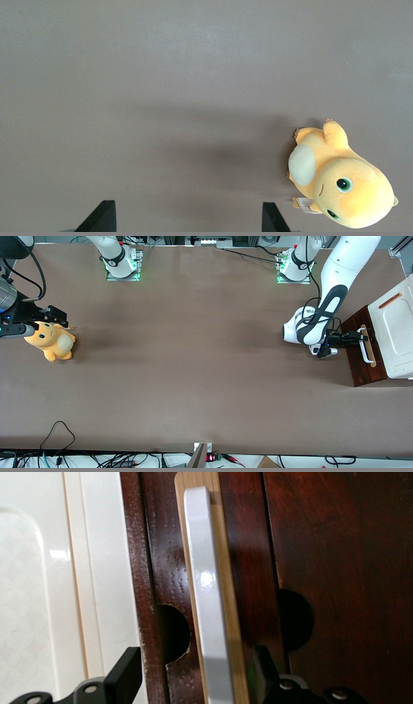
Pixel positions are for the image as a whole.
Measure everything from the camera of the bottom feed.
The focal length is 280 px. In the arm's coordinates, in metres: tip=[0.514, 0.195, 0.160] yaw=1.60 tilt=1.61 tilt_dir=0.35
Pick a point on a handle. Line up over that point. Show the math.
Handle: pixel (211, 616)
Spot straight below the gripper: (198, 642)
Gap right in the image ~ -0.021 m (measured parallel to the ground, though from here the point appears right of the landing spot)
Gap up in the image ~ 0.003 m
Image right, in the arm's axes = (cos(yaw), sin(yaw)) = (cos(1.60), sin(1.60)) = (-0.029, 1.000)
Image up, in the arm's axes = (-sin(yaw), cos(yaw)) = (-1.000, -0.029)
Move = gap right * image right + gap up * image up = -0.021 * (-0.029, 1.000) + 0.003 * (-1.000, -0.029) = (-0.002, -0.021) m
Goal = tip + move = (0.514, 0.195) + (-0.002, -0.021) = (0.512, 0.174) m
Length of the move = sqrt((-0.002)**2 + (-0.021)**2) = 0.021 m
Lined up before the move (within 0.02 m)? 0.021 >= 0.02, so no
